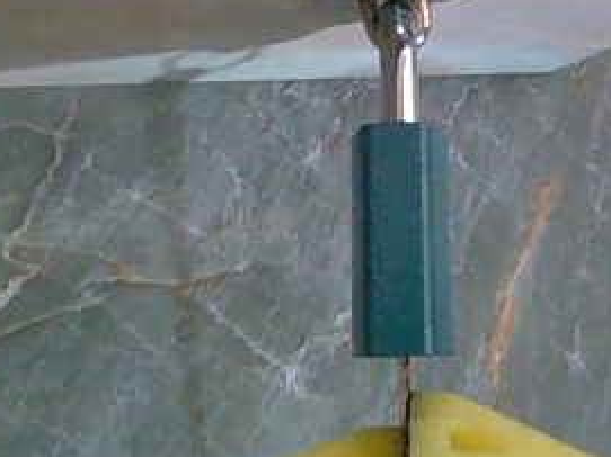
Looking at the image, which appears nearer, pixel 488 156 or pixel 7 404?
pixel 7 404

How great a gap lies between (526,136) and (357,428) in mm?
84

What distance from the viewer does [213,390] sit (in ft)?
0.466

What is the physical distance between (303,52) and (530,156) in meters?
0.083

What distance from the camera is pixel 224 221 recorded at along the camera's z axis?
0.488 ft

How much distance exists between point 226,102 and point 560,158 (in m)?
0.095

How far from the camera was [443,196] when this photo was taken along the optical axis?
0.302 feet

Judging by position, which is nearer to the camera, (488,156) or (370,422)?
(370,422)

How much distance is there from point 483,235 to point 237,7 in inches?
3.79

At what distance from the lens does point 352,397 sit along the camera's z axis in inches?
6.25

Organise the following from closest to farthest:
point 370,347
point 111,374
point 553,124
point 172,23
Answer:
point 370,347 < point 172,23 < point 111,374 < point 553,124

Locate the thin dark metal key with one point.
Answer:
[406, 379]

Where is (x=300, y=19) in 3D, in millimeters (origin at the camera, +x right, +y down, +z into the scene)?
(-1, -29, 119)

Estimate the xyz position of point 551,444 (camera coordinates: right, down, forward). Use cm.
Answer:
(2.3, 2.0, 8.3)

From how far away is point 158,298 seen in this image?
0.139 metres

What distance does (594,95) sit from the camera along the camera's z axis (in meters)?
0.225

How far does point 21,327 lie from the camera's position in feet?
0.414

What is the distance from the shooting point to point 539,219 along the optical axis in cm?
20.1
